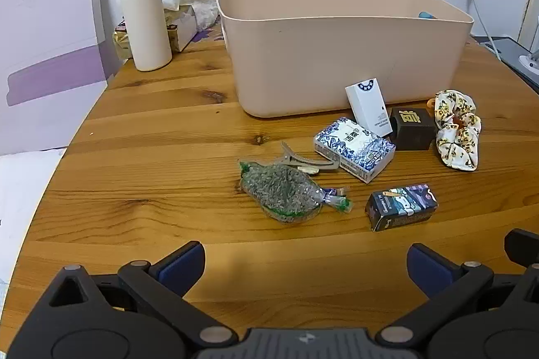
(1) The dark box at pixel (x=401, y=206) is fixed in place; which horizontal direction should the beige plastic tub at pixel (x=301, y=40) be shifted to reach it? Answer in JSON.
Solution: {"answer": "right"}
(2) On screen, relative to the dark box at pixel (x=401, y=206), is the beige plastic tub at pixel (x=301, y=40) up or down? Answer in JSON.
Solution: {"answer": "up"}
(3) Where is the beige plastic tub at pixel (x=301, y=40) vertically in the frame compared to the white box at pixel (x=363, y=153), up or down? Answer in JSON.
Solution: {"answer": "up"}
